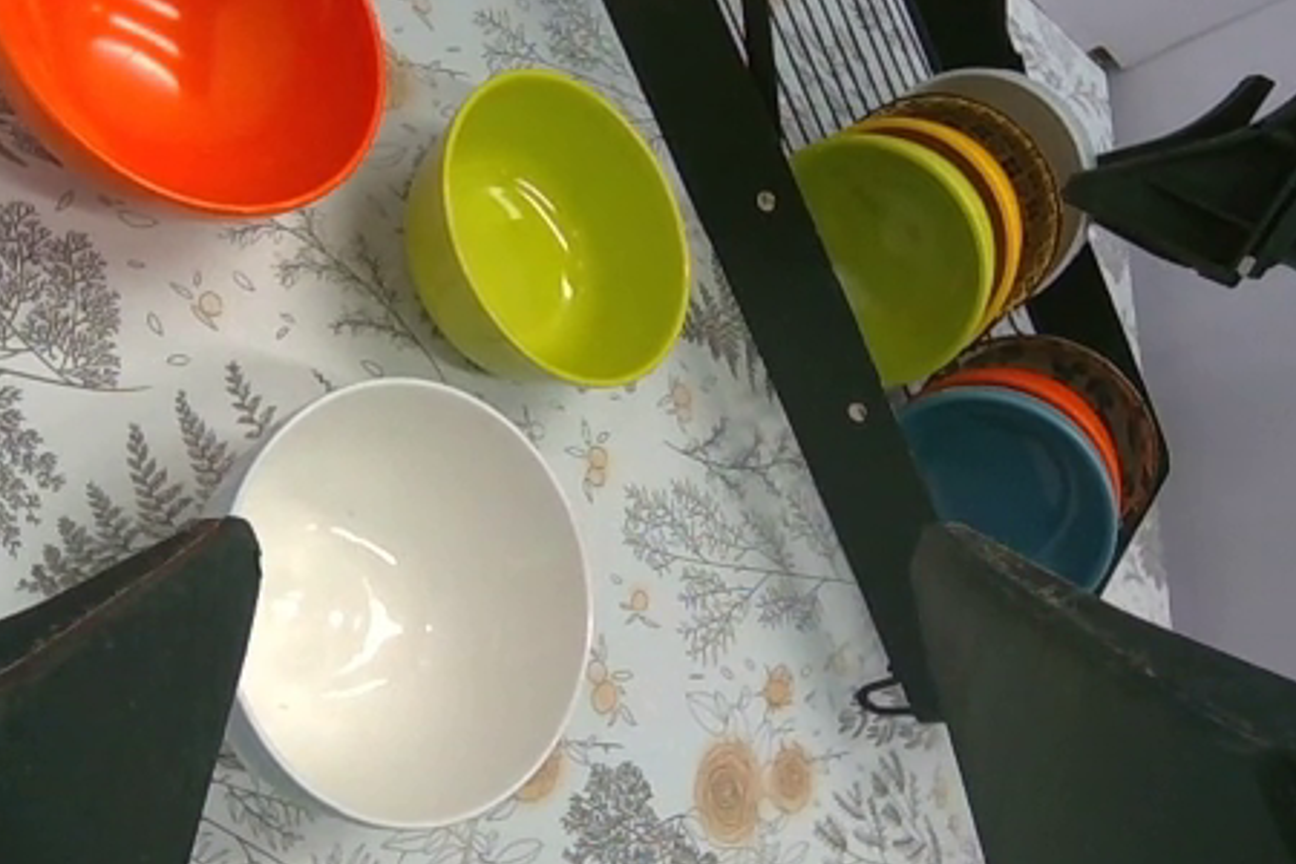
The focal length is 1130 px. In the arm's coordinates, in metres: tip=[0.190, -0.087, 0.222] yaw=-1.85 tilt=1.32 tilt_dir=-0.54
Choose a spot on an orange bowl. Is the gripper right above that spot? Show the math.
Orange bowl: at (177, 27)
Going straight down, the gripper lands at: (25, 671)
Gap right in the picture ≈ 0.001 m
Gap up in the picture ≈ 0.179 m
Picture right, in the arm's axes = (cos(yaw), sin(yaw)) = (cos(-1.85), sin(-1.85)) = (-0.276, -0.961)
Picture up, in the arm's axes = (-sin(yaw), cos(yaw)) = (0.961, -0.276)
Move = gap right × picture right + gap up × picture up = 0.001 × (-0.276, -0.961) + 0.179 × (0.961, -0.276) = (0.172, -0.050) m
Goal = tip + move = (0.190, -0.087) + (0.172, -0.050) = (0.362, -0.137) m
Distance to move = √(0.172² + (-0.050)²) = 0.179 m
Lined up (within 0.02 m)? 0.179 ≥ 0.02, so no
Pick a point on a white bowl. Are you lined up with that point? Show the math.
White bowl: at (421, 632)
Going straight down, the gripper lands at: (25, 671)
Gap right in the picture ≈ 0.116 m
Gap up in the picture ≈ 0.022 m
Picture right, in the arm's axes = (cos(yaw), sin(yaw)) = (cos(-1.85), sin(-1.85)) = (-0.276, -0.961)
Picture up, in the arm's axes = (-sin(yaw), cos(yaw)) = (0.961, -0.276)
Move = gap right × picture right + gap up × picture up = 0.116 × (-0.276, -0.961) + 0.022 × (0.961, -0.276) = (-0.011, -0.118) m
Goal = tip + move = (0.190, -0.087) + (-0.011, -0.118) = (0.179, -0.205) m
Distance to move = √((-0.011)² + (-0.118)²) = 0.119 m
Lined up (within 0.02 m)? 0.119 ≥ 0.02, so no
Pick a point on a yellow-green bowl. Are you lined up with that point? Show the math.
Yellow-green bowl: at (542, 223)
Going straight down, the gripper lands at: (25, 671)
Gap right in the picture ≈ 0.152 m
Gap up in the picture ≈ 0.178 m
Picture right, in the arm's axes = (cos(yaw), sin(yaw)) = (cos(-1.85), sin(-1.85)) = (-0.276, -0.961)
Picture up, in the arm's axes = (-sin(yaw), cos(yaw)) = (0.961, -0.276)
Move = gap right × picture right + gap up × picture up = 0.152 × (-0.276, -0.961) + 0.178 × (0.961, -0.276) = (0.129, -0.195) m
Goal = tip + move = (0.190, -0.087) + (0.129, -0.195) = (0.319, -0.282) m
Distance to move = √(0.129² + (-0.195)²) = 0.234 m
Lined up (within 0.02 m)? 0.234 ≥ 0.02, so no
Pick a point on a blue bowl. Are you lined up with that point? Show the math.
Blue bowl: at (1009, 468)
Going straight down, the gripper lands at: (25, 671)
Gap right in the picture ≈ 0.376 m
Gap up in the picture ≈ 0.114 m
Picture right, in the arm's axes = (cos(yaw), sin(yaw)) = (cos(-1.85), sin(-1.85)) = (-0.276, -0.961)
Picture up, in the arm's axes = (-sin(yaw), cos(yaw)) = (0.961, -0.276)
Move = gap right × picture right + gap up × picture up = 0.376 × (-0.276, -0.961) + 0.114 × (0.961, -0.276) = (0.006, -0.393) m
Goal = tip + move = (0.190, -0.087) + (0.006, -0.393) = (0.196, -0.480) m
Distance to move = √(0.006² + (-0.393)²) = 0.393 m
Lined up (within 0.02 m)? 0.393 ≥ 0.02, so no
